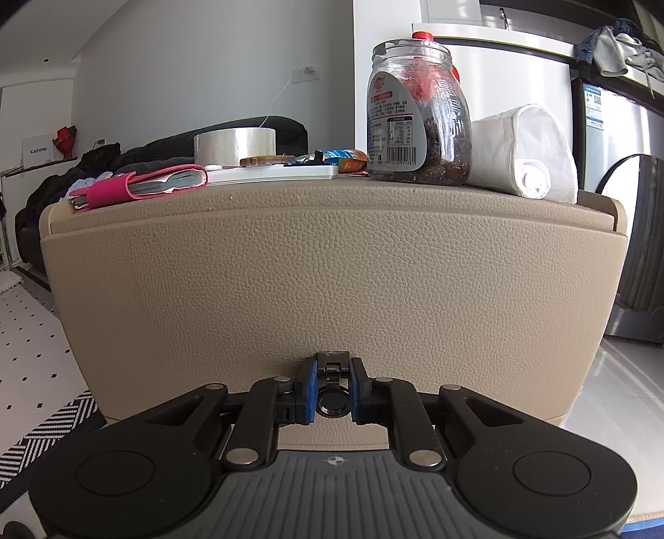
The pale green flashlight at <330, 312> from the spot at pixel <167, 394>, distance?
can't see any pale green flashlight
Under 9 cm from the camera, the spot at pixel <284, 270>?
no
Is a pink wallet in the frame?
yes
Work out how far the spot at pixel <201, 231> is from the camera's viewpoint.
14 cm
